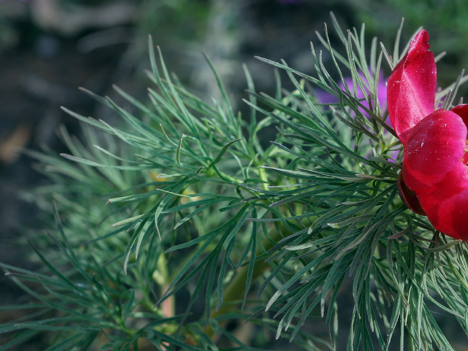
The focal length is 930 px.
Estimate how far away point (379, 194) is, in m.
0.303
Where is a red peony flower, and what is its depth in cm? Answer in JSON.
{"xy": [466, 152], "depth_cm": 31.0}
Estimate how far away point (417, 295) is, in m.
0.307
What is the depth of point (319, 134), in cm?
31.6
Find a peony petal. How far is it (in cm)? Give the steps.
Pixel: (412, 86)
Endpoints: (402, 140), (424, 30)
Span in the image = √((424 − 402)² + (140 − 30)²) = 112 px
True span ≈ 3.7 cm
Distance from the camera = focal length × true span / span in the image = 930 × 3.7 / 112 = 30.7 cm
